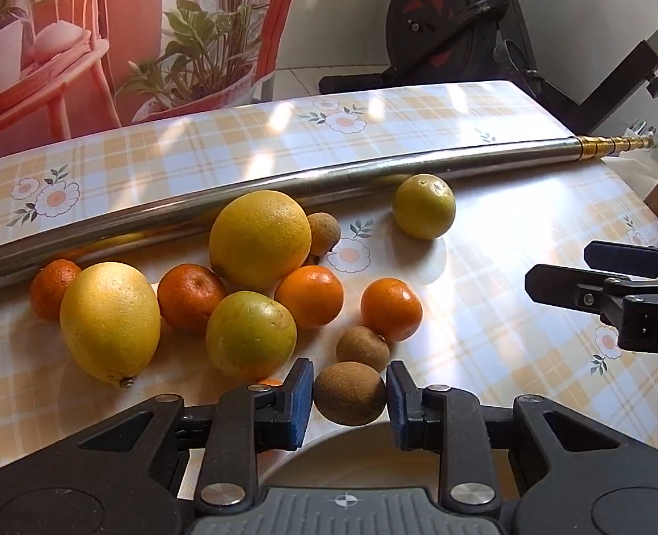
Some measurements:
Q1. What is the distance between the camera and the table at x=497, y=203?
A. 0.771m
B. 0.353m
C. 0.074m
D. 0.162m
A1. B

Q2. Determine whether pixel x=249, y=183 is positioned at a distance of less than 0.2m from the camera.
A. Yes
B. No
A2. B

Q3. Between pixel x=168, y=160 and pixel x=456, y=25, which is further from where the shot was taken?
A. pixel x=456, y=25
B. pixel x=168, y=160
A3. A

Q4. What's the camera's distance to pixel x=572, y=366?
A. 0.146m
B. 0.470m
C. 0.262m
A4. C

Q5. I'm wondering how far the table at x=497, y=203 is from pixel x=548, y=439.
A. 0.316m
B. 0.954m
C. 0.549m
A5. A

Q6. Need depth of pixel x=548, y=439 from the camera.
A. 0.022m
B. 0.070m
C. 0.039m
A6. B

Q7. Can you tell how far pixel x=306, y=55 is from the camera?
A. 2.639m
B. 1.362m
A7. B

